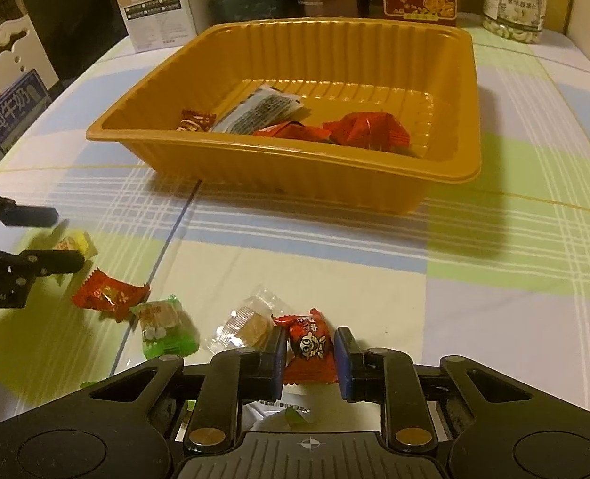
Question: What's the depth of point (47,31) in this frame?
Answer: Approx. 66.1 centimeters.

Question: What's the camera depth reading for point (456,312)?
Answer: Approx. 17.5 centimeters.

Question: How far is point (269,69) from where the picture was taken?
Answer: Approx. 34.7 centimeters.

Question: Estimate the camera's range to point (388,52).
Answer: Approx. 28.9 centimeters.

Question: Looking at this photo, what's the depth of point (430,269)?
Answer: Approx. 19.3 centimeters.

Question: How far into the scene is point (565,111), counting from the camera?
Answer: Approx. 27.1 centimeters.

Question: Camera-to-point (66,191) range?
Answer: Approx. 30.0 centimeters.

